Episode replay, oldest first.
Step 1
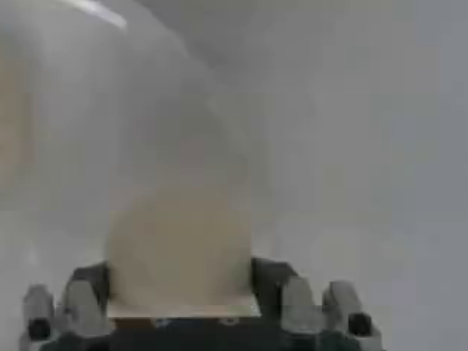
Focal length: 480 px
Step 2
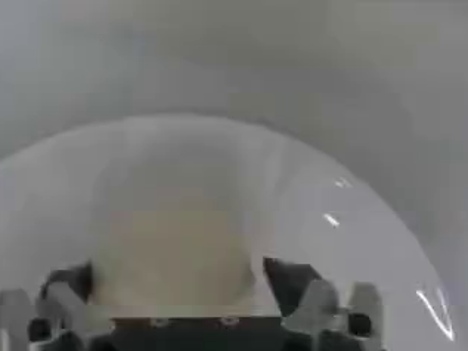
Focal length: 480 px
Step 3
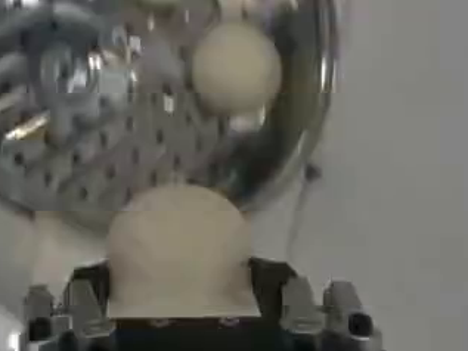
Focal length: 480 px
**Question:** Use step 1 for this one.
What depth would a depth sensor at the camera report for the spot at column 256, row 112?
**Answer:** 0.284m.

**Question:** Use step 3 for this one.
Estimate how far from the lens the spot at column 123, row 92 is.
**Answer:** 0.353m.

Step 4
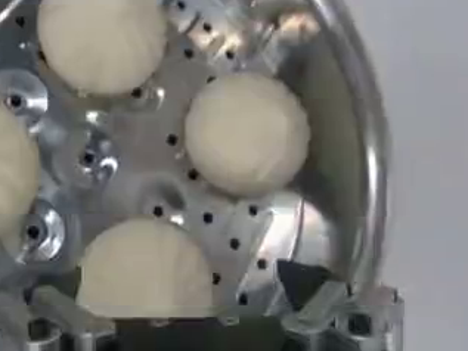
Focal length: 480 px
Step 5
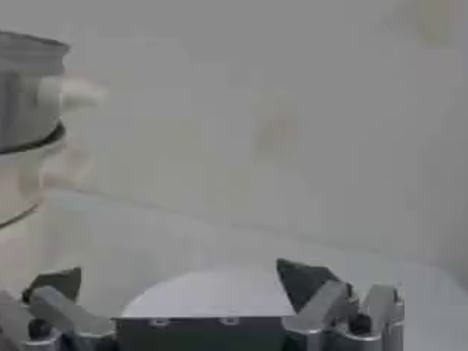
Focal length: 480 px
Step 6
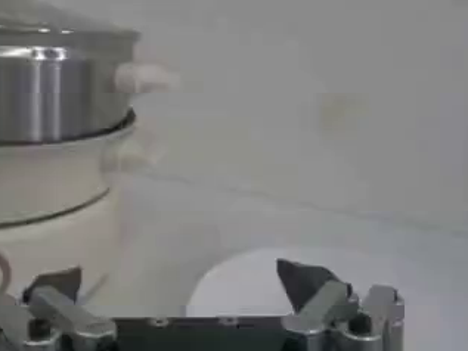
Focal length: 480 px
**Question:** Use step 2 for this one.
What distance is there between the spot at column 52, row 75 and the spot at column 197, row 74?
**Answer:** 0.073m.

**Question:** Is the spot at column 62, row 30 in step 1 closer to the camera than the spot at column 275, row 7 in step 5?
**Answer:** Yes.

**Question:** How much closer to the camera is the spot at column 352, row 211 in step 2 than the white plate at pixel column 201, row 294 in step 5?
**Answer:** 0.198m.

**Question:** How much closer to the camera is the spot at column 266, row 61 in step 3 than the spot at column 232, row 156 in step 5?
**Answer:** 0.312m.

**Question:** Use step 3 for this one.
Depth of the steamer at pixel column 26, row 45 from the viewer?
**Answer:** 0.318m.

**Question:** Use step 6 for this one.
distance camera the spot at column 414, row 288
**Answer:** 0.514m.

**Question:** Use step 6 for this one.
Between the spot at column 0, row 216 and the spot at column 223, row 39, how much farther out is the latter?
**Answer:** 0.351m.

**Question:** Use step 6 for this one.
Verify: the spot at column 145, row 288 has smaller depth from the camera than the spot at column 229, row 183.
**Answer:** Yes.

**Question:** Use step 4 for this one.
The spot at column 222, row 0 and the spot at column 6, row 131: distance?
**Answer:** 0.166m.

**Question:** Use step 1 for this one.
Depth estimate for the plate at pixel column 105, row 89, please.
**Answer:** 0.232m.

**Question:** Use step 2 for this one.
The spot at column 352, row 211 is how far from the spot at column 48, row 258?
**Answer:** 0.147m.

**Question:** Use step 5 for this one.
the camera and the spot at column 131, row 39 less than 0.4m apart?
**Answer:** No.

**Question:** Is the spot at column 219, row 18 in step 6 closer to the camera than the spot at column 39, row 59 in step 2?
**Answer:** No.

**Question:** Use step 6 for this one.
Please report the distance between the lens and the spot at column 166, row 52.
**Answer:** 0.672m.

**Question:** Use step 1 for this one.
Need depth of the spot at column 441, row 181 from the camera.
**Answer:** 0.347m.

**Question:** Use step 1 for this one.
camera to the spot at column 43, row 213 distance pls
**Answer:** 0.228m.

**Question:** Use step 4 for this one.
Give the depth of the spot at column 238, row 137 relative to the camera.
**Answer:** 0.264m.

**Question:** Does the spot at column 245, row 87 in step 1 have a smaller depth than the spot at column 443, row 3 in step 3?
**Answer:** Yes.

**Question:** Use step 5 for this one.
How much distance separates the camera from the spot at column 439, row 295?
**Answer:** 0.625m.

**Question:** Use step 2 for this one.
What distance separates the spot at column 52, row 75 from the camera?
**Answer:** 0.219m.

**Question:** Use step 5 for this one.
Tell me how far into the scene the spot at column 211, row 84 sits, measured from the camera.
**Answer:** 0.650m.

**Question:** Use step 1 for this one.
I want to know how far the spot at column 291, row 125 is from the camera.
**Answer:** 0.294m.

